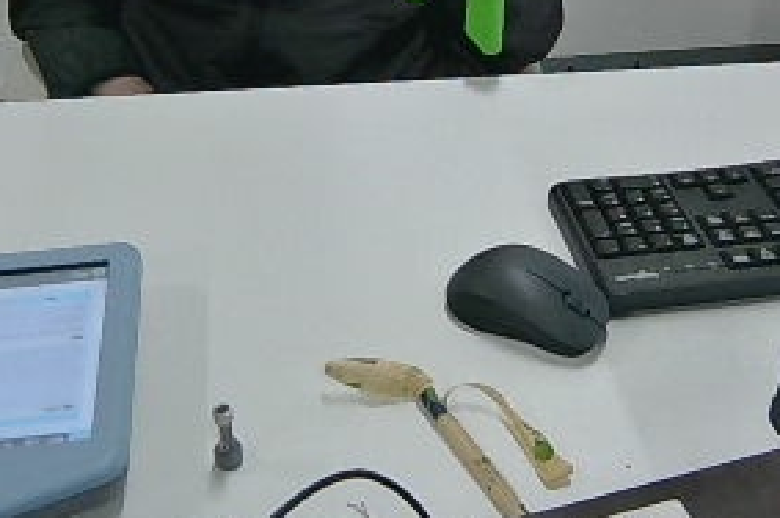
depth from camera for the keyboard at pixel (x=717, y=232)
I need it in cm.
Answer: about 87.9 cm
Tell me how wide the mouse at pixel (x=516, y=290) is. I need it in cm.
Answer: about 6.2 cm
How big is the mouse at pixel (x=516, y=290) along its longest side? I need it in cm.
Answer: about 10.1 cm
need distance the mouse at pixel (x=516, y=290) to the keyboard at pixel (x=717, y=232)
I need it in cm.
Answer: about 16.5 cm
